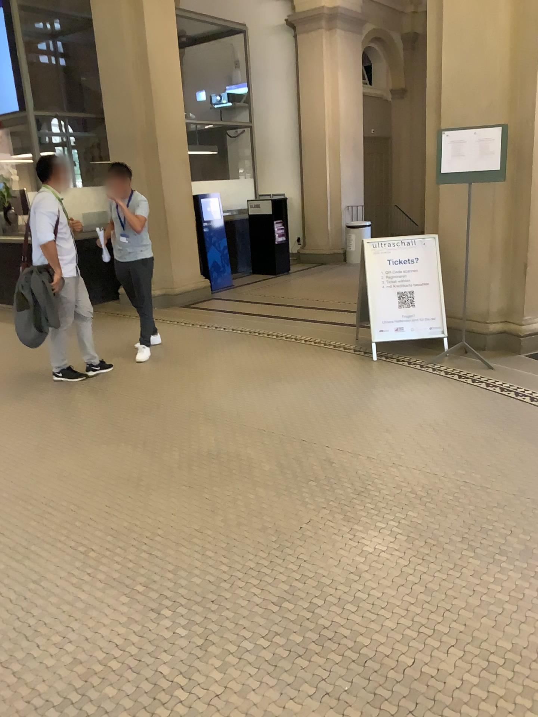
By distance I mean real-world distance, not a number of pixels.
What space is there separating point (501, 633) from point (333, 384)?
2.67 m

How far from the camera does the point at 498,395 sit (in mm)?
4141

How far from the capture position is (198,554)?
2.55 m

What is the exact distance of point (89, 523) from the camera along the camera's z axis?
2834mm

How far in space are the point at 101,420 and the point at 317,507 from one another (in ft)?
6.10

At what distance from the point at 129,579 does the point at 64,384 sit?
280 centimetres

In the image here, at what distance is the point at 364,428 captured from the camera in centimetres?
374

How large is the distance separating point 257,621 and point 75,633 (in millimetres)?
656

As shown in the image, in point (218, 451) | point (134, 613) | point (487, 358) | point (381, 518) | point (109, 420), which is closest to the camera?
point (134, 613)

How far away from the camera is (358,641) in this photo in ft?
6.63

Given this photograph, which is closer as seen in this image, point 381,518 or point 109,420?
point 381,518

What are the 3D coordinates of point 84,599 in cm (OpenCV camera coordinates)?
(-72, 94, 231)

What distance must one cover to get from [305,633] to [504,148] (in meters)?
3.81

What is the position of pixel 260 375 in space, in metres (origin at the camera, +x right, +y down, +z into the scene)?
(-0.08, 0.15, 4.83)

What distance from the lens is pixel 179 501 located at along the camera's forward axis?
2.99 meters

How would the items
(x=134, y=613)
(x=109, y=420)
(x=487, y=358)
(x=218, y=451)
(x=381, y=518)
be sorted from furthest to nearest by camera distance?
(x=487, y=358)
(x=109, y=420)
(x=218, y=451)
(x=381, y=518)
(x=134, y=613)

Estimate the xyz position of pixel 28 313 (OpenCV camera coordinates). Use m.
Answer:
(-1.86, -0.33, 4.59)

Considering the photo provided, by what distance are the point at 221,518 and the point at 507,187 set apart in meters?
3.43

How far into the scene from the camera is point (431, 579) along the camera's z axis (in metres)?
2.31

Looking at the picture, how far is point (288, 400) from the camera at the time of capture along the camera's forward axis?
4.27 metres

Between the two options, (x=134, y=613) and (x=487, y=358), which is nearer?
(x=134, y=613)

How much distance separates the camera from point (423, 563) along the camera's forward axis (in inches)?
94.8

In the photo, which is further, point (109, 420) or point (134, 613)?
point (109, 420)
